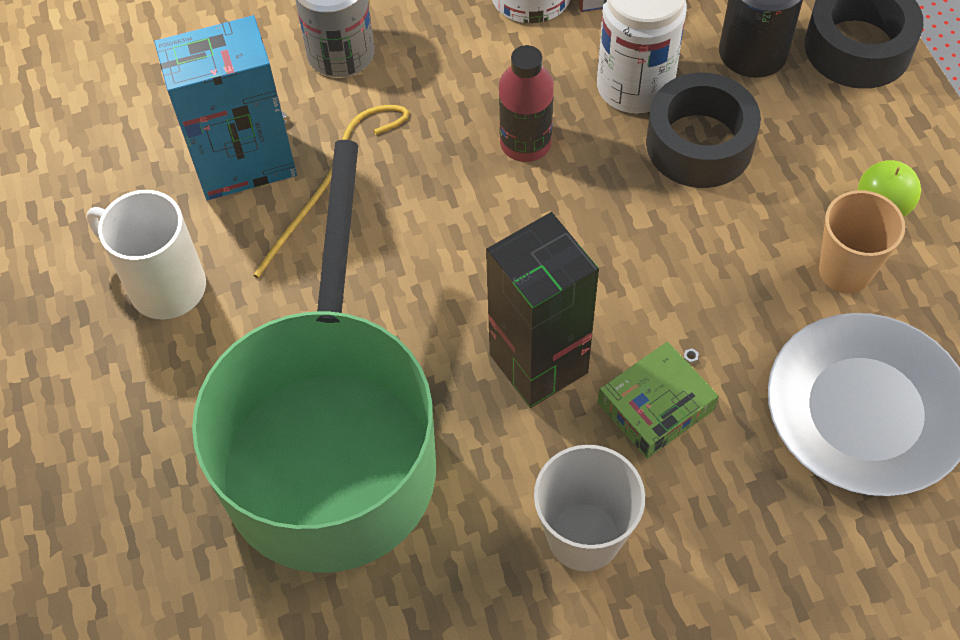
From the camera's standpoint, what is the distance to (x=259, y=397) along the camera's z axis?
122.1cm

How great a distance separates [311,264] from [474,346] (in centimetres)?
18.7

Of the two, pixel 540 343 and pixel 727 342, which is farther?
pixel 727 342

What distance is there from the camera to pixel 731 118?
4.479ft

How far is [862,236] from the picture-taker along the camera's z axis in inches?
50.29

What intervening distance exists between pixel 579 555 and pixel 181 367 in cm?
42.9

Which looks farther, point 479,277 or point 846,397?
point 479,277

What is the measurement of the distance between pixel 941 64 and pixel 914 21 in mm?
993

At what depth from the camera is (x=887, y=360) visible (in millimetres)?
1236

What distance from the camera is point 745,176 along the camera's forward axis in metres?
1.350

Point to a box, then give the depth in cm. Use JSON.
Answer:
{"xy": [227, 106], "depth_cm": 124.1}

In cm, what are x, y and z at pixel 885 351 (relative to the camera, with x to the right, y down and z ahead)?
(38.0, 2.9, 123.7)

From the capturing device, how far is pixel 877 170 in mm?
1288

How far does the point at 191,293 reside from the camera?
1.271 metres

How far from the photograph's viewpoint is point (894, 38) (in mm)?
1373

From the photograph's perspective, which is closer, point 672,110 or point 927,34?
point 672,110

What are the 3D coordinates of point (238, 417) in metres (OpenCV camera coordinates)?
(-0.220, 0.089, 1.206)

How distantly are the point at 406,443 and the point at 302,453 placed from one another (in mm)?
95
